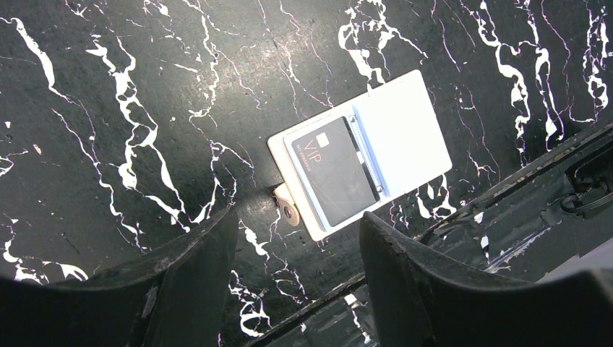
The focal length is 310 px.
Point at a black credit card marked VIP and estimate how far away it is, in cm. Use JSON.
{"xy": [326, 150], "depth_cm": 27.3}
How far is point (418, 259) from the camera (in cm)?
8.5
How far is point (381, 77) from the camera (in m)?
0.286
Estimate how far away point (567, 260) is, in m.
0.377
